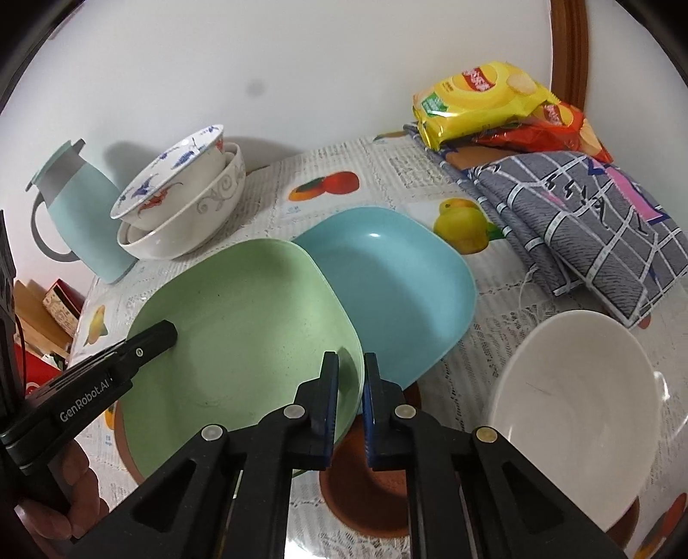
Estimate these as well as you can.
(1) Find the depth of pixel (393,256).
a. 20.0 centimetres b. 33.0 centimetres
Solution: a.
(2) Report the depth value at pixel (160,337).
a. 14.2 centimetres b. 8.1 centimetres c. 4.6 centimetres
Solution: a.
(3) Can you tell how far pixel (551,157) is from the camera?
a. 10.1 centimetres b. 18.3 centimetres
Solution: b.
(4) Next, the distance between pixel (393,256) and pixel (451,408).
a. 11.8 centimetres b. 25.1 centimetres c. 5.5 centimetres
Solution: a.
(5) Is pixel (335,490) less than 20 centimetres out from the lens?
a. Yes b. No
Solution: a.
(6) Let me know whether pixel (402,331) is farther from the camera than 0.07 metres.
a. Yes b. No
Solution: a.
